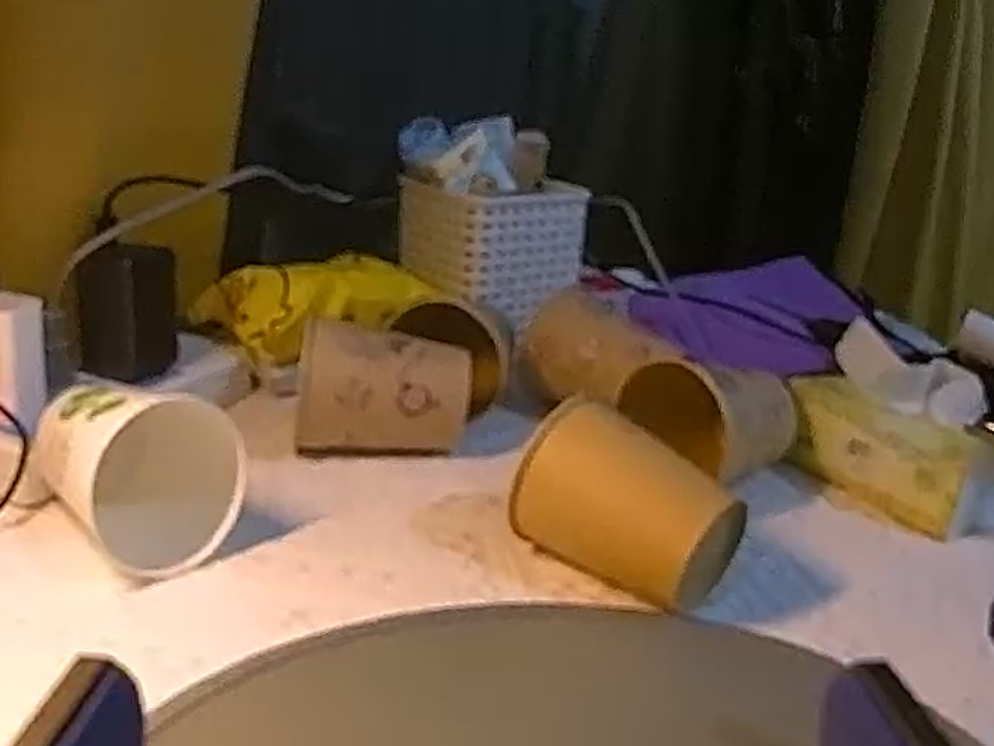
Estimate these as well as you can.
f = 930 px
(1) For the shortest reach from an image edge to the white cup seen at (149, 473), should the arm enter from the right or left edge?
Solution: Left.
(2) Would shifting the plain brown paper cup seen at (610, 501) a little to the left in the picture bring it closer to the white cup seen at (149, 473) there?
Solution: Yes.
